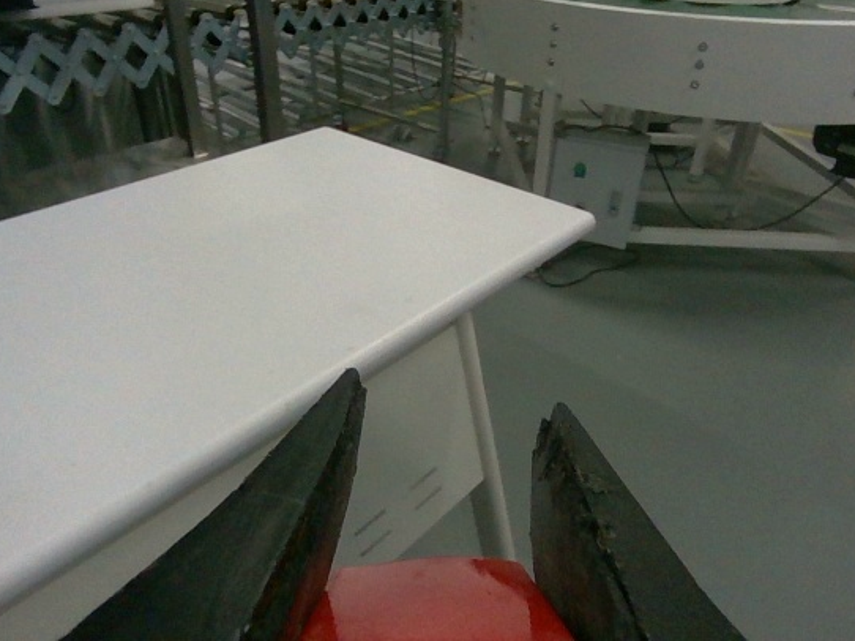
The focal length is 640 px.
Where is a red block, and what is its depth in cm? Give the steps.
Location: (436, 600)
Opposite edges: (324, 599), (545, 599)
Span in pixels = 545 - 324 = 221 px
Physical span ≈ 2.7 cm
Distance = focal length · physical span / span in pixels = 640 · 2.7 / 221 = 7.8 cm
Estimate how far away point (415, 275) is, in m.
0.618
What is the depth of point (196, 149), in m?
1.654
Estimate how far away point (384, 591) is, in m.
0.075
